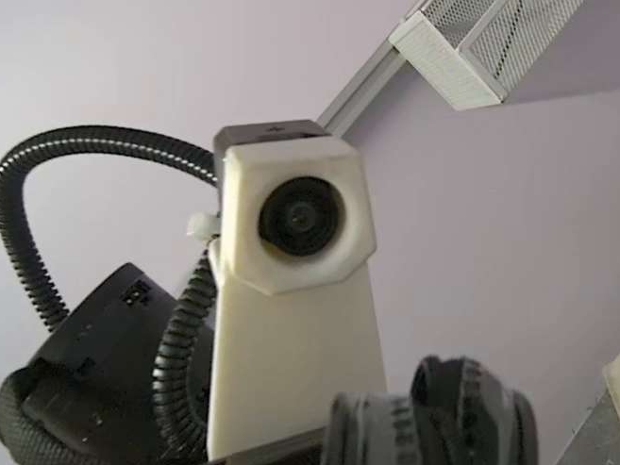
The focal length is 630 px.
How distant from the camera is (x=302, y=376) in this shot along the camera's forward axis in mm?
148

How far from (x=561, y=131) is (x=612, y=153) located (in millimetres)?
65

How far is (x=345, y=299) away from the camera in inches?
5.68

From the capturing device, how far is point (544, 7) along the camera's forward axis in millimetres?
517

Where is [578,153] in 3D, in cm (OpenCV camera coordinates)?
(30.4, -8.3, 66.5)

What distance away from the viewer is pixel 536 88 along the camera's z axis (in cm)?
66.6

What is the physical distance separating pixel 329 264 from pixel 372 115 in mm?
553

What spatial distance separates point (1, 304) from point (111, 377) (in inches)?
20.39

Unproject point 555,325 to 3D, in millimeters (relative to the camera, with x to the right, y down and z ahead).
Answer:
(274, 96, 671)

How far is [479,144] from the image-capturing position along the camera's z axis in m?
0.670

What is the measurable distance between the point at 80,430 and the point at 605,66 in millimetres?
643

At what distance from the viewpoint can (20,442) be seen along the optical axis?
0.219 meters

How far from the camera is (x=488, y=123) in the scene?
0.669 metres

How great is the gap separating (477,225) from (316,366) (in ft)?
1.830

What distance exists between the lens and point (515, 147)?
0.668m

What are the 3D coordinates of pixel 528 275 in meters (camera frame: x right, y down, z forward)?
(0.244, 0.044, 0.671)

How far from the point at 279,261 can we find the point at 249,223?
10 millimetres

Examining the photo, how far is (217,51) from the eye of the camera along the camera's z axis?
26.33 inches
